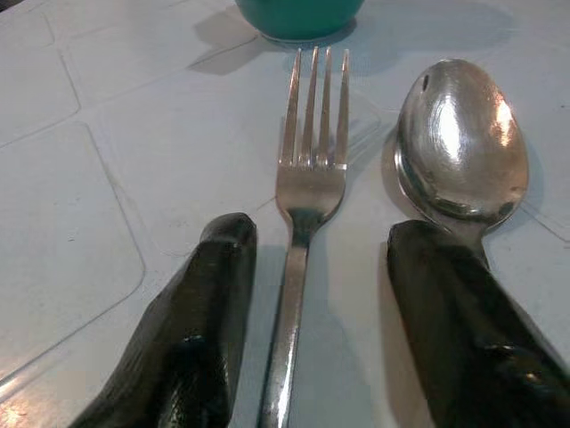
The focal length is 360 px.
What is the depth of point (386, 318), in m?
0.09
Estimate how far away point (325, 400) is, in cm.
8.0
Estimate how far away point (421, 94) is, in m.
0.12
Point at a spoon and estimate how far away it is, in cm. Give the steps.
Location: (461, 139)
Opposite edges: (403, 103), (523, 197)
Apparent size = √((523 - 403)² + (197 - 103)²) = 152 px
Actual size ≈ 4.9 cm
Distance from the camera = focal length · actual size / apparent size = 360 · 4.9 / 152 = 11.6 cm
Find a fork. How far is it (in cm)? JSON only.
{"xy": [305, 188], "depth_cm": 12.4}
